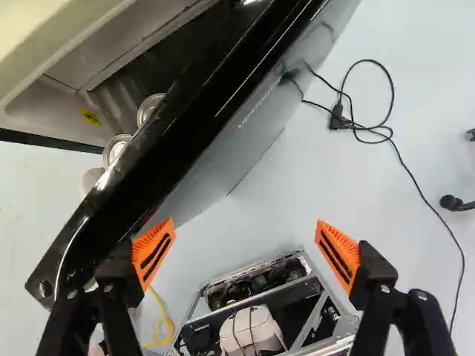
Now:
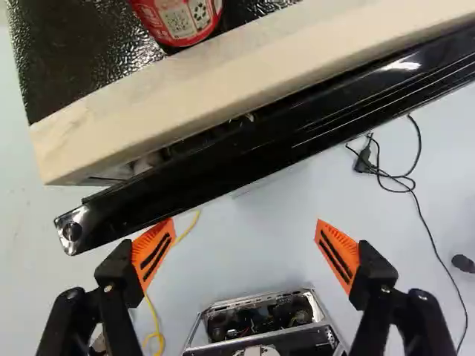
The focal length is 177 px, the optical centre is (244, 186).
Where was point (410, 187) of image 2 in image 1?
[388, 135]
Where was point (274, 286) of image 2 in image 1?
[267, 254]
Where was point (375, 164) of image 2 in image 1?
[349, 118]
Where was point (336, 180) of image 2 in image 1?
[313, 141]
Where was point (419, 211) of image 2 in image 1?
[400, 159]
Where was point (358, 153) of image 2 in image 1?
[331, 109]
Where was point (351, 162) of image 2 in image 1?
[325, 120]
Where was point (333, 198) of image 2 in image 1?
[312, 160]
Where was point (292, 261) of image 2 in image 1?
[281, 228]
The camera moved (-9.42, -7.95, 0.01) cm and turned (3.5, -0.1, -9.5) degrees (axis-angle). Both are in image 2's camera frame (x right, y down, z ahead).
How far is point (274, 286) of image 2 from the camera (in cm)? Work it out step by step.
Match in image 1: (267, 254)
Lens distortion: small
With the camera's turn undone = (267, 254) rotated by (-3.5, 0.1, 9.5) degrees = (255, 270)
Disparity in x = 255 - 274 = -19 px
Pixels from centre = 255 - 244 = 11 px
Depth = (focal length * move right - pixels from centre * move ahead) / disparity = (177 * (-9.42) - 11 * 0.01) / (-19) = (-1667.34 - 0.11) / (-19) = -1667.45 / (-19) = 87.8 cm
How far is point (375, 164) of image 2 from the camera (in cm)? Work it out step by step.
Match in image 1: (349, 118)
Lens distortion: small
With the camera's turn undone = (349, 118) rotated by (-3.5, 0.1, 9.5) degrees = (356, 148)
Disparity in x = 356 - 375 = -19 px
Pixels from centre = 356 - 244 = 112 px
Depth = (focal length * move right - pixels from centre * move ahead) / disparity = (177 * (-9.42) - 112 * 0.01) / (-19) = (-1667.34 - 1.12) / (-19) = -1668.46 / (-19) = 87.8 cm
